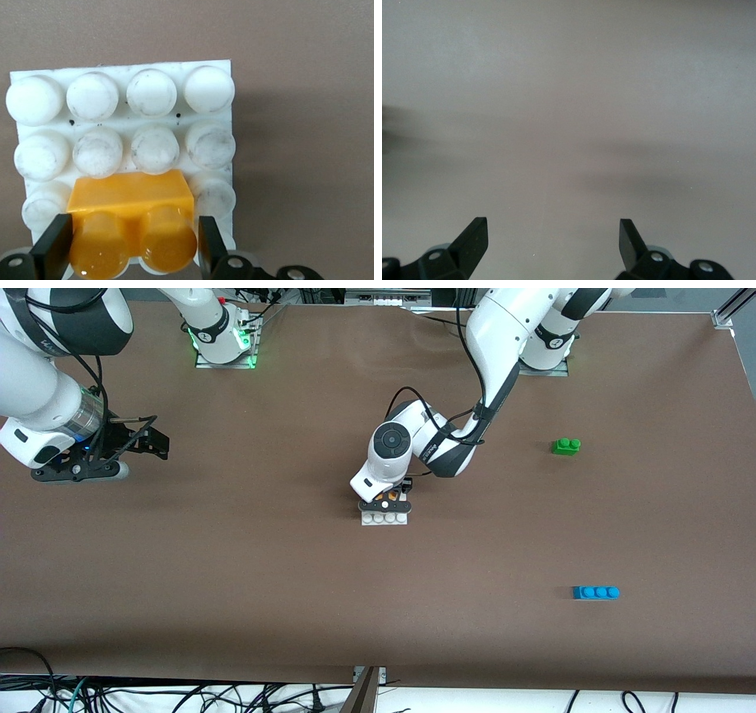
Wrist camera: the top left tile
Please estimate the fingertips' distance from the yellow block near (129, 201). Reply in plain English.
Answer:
The yellow block near (129, 201) is located 0.7 in from the end effector's fingertips.
